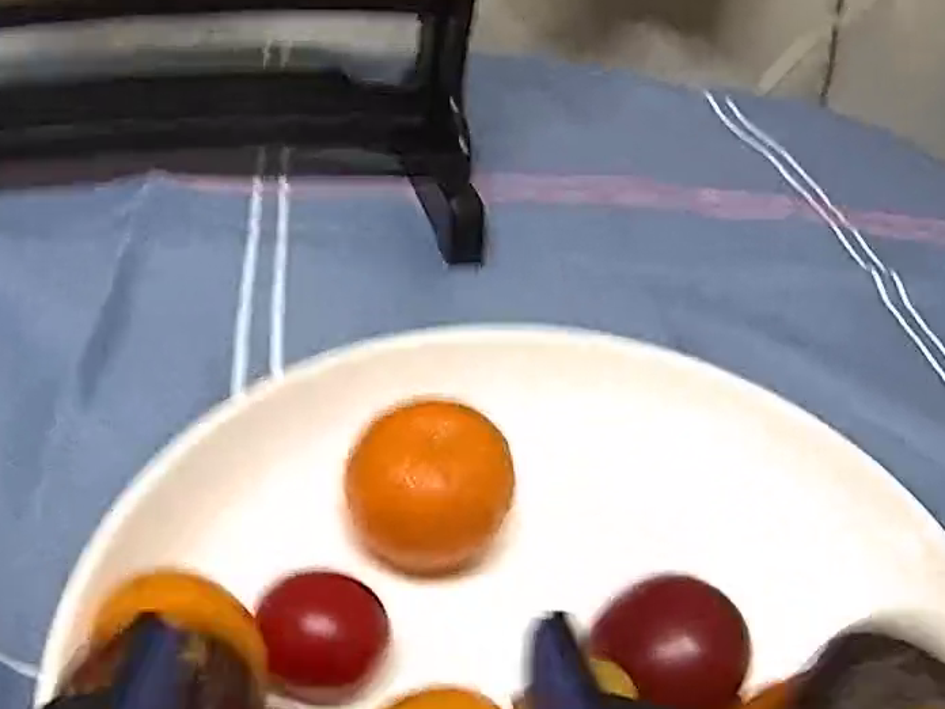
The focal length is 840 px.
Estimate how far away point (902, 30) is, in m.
0.928
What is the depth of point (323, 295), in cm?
34.4
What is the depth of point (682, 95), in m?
0.521
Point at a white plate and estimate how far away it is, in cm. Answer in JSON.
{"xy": [648, 457], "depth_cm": 25.4}
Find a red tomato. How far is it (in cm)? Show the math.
Position in the image: (323, 629)
Endpoints: (309, 571), (342, 698)
Apparent size = sqrt((342 - 309)^2 + (698 - 571)^2) = 131 px
True size ≈ 3.1 cm
Distance = focal length * true size / apparent size = 840 * 3.1 / 131 = 19.9 cm
